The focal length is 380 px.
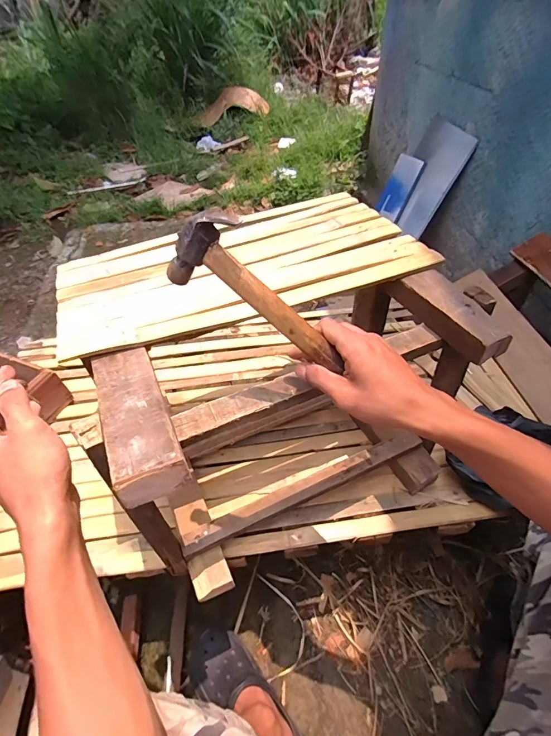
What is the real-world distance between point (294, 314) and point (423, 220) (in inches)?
55.04

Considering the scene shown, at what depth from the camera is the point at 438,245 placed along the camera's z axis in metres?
1.504

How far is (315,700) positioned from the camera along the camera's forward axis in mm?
748

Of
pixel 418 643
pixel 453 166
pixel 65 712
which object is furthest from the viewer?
pixel 453 166

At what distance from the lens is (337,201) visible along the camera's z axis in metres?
0.664

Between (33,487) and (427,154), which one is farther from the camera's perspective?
(427,154)

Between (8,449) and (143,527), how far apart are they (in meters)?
0.235

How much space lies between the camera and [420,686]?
0.754 metres

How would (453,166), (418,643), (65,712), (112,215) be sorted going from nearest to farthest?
(65,712) < (418,643) < (453,166) < (112,215)

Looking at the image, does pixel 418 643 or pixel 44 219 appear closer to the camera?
pixel 418 643

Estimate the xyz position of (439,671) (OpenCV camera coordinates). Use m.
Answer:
(0.336, 0.620, 0.770)

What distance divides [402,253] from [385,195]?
123.1cm

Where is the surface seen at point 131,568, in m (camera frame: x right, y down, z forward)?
(-0.236, 0.328, 0.616)

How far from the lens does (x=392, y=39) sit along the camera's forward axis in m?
1.532

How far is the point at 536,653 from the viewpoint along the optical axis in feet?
1.513

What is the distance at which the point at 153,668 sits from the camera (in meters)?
0.780

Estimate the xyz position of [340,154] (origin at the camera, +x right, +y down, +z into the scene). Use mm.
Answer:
(442, -1451, 2563)

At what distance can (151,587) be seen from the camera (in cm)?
85.9

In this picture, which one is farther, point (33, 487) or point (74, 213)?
point (74, 213)

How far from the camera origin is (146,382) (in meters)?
0.387

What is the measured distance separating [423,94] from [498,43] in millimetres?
454

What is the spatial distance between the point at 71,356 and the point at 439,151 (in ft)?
4.849

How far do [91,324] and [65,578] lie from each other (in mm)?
278
